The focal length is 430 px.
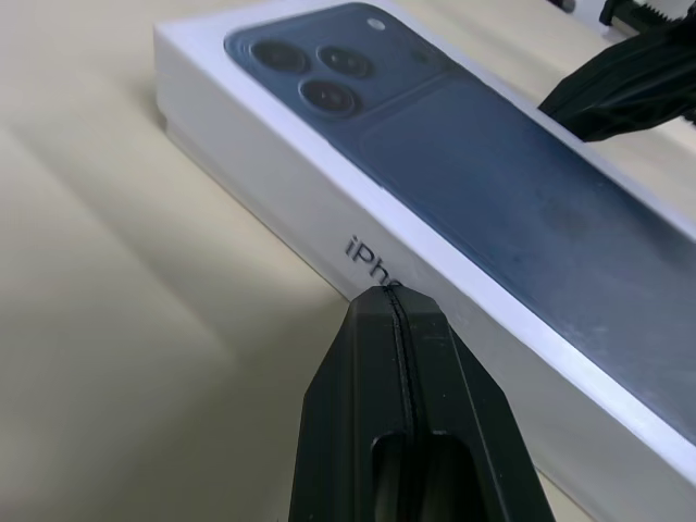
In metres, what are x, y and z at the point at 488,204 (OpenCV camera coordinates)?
(0.035, -0.014, 0.107)

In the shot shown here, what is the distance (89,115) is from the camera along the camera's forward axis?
0.130m

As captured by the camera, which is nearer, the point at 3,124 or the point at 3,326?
the point at 3,326

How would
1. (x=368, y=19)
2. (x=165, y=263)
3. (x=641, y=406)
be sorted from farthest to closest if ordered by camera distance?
(x=368, y=19) → (x=165, y=263) → (x=641, y=406)

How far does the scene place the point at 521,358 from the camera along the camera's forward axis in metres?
0.088

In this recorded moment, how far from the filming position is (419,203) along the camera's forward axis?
0.099 meters

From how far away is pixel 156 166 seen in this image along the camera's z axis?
0.416 feet

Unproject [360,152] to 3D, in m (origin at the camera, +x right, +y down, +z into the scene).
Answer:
(0.003, -0.026, 0.103)

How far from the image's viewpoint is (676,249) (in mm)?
126

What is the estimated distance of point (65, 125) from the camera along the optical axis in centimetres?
12.4

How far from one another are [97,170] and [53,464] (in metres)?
0.077

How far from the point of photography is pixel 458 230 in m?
0.098

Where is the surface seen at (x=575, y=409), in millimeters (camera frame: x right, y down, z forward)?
(47, 30, 88)

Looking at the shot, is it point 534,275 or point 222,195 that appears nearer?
point 534,275

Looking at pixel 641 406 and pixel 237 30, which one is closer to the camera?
pixel 641 406

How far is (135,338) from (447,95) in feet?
0.367

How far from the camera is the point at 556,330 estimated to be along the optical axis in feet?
0.296

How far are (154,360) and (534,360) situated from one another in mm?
81

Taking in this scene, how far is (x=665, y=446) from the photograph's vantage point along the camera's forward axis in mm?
83

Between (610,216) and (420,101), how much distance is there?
0.065m

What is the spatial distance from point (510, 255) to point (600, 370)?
3.0 centimetres

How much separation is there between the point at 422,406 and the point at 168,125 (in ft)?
0.384

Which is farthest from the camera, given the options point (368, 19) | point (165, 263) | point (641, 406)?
point (368, 19)
